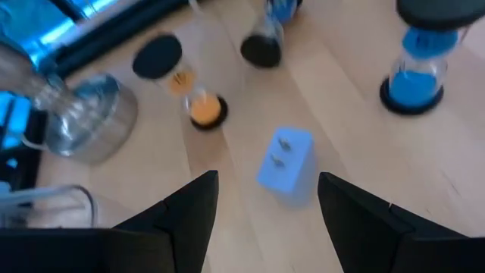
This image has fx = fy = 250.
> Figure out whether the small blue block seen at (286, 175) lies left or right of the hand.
right
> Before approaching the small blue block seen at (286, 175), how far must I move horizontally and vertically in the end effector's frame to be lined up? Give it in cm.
right: 1.8 centimetres, then down: 2.4 centimetres
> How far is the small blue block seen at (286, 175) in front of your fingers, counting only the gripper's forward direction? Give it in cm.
roughly 5.0 centimetres
